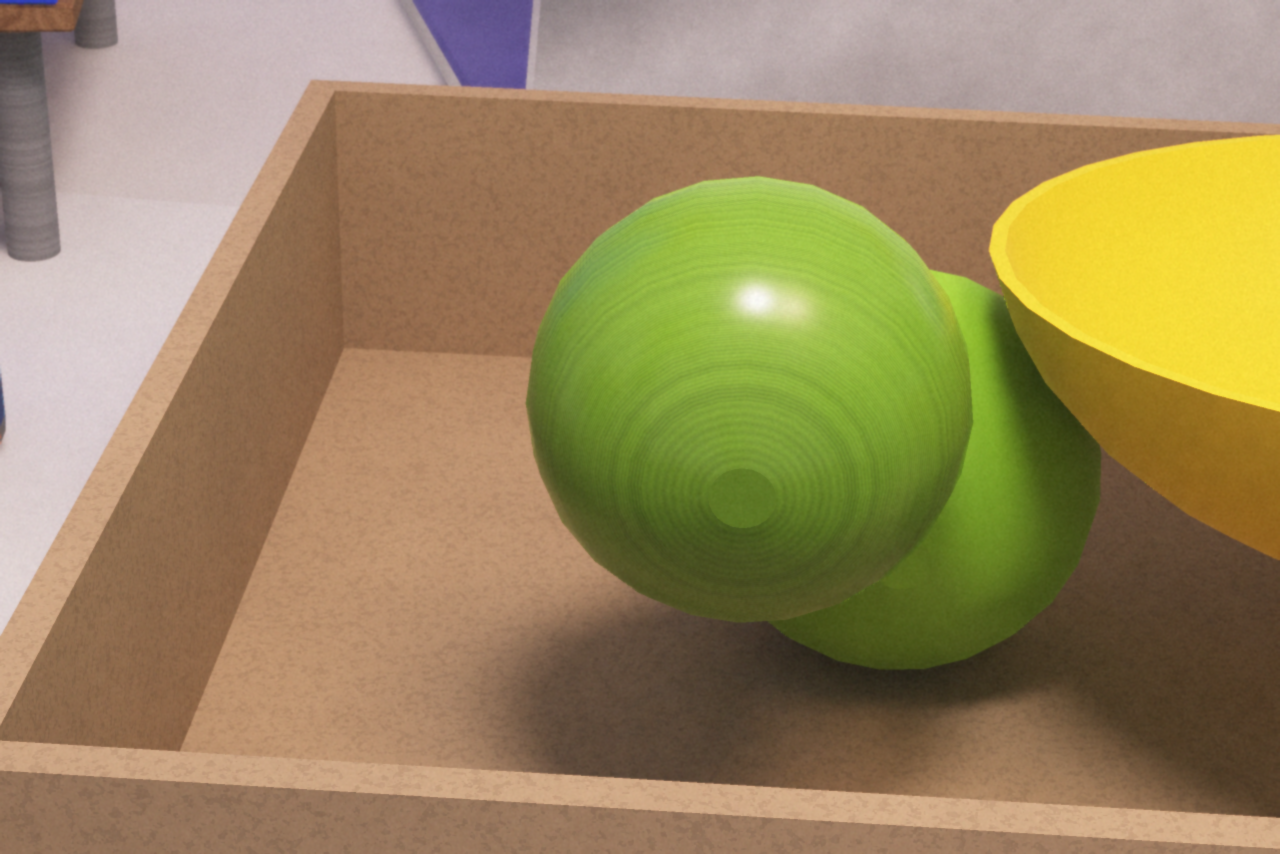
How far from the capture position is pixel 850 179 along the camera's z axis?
623mm

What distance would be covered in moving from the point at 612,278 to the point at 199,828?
0.117 meters

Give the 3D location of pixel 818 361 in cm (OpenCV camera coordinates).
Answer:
(2.9, -1.1, 40.6)

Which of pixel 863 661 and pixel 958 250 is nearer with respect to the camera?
pixel 863 661

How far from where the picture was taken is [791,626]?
0.503 metres

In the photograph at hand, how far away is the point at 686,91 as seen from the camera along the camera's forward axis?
2.373 ft

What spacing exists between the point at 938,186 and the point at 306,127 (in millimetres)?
158

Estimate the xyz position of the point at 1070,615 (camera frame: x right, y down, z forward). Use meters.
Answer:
(0.095, 0.042, 0.545)

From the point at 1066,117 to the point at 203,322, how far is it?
0.234 m

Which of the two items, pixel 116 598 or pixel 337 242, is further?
pixel 337 242

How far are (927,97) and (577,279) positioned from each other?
13.44 inches

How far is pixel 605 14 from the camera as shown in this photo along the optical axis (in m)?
0.696

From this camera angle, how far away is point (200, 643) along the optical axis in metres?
0.505

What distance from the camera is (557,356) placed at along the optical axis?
424 mm

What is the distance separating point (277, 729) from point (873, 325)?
162mm

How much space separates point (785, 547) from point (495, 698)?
0.115 meters

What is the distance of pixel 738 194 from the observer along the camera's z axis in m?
0.426

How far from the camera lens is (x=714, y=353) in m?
0.406

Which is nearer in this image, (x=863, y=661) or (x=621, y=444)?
(x=621, y=444)

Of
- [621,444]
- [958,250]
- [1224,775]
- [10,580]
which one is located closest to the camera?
[621,444]

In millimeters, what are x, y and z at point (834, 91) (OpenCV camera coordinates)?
(58, -100, 737)

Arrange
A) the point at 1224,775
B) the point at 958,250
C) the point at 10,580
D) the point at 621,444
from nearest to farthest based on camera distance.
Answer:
the point at 621,444, the point at 1224,775, the point at 10,580, the point at 958,250

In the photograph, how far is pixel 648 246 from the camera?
42.0 centimetres
